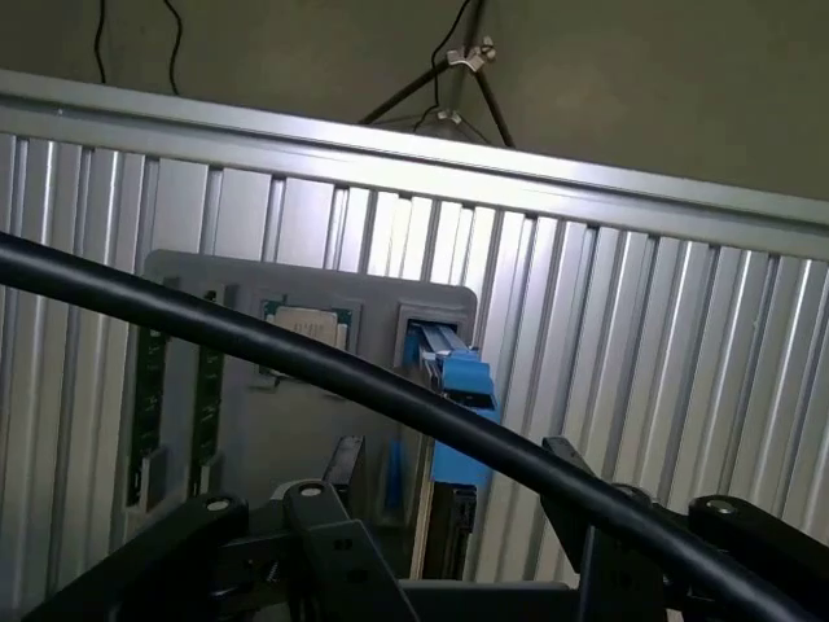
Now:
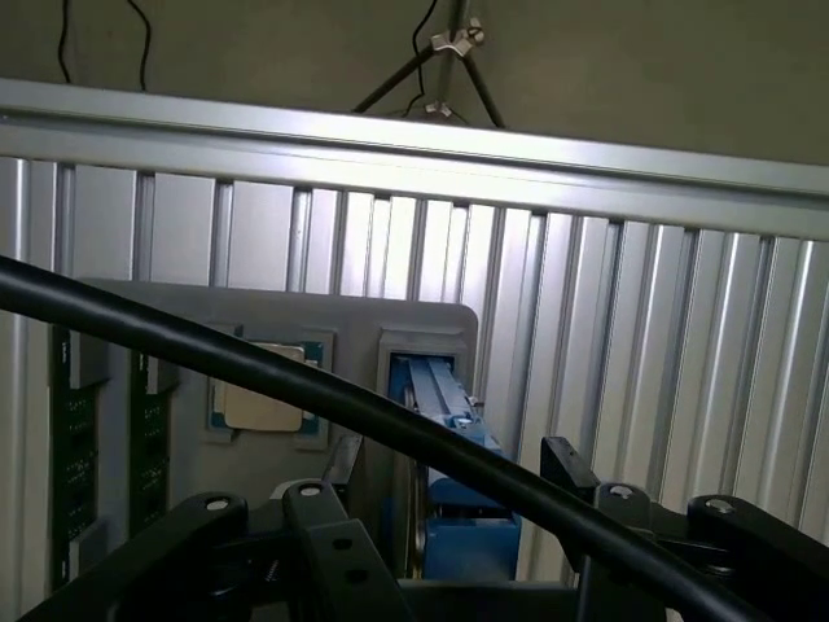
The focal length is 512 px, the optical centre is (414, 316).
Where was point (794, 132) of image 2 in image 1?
[785, 156]
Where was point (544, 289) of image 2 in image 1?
[532, 278]
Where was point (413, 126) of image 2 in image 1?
[431, 140]
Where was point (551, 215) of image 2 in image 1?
[540, 219]
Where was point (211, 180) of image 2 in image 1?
[268, 176]
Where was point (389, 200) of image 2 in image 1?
[410, 199]
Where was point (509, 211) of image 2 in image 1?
[507, 214]
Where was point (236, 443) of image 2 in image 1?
[277, 390]
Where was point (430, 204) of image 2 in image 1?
[443, 204]
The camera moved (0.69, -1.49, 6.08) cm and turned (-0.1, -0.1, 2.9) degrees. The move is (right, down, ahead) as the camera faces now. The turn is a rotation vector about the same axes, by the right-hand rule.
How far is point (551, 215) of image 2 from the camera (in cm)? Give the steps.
In image 1: (540, 219)
Lens distortion: small
Corrected for the turn = (540, 219) rotated by (0.1, 0.1, -2.9) degrees = (536, 212)
Parallax in x = 536 - 551 = -15 px
Pixels from centre = 536 - 414 = 122 px
Depth = (focal length * move right - pixels from centre * move ahead) / parallax = (512 * 0.69 - 122 * 6.08) / (-15) = (353.28 - 741.76) / (-15) = -388.48 / (-15) = 25.9 cm
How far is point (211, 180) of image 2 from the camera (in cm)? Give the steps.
In image 1: (268, 176)
Lens distortion: small
Corrected for the turn = (268, 176) rotated by (0.1, 0.1, -2.9) degrees = (262, 183)
Parallax in x = 262 - 211 = 51 px
Pixels from centre = 262 - 414 = -152 px
Depth = (focal length * move right - pixels from centre * move ahead) / parallax = (512 * 0.69 - (-152) * 6.08) / 51 = (353.28 - (-924.16)) / 51 = 1277.44 / 51 = 25.0 cm
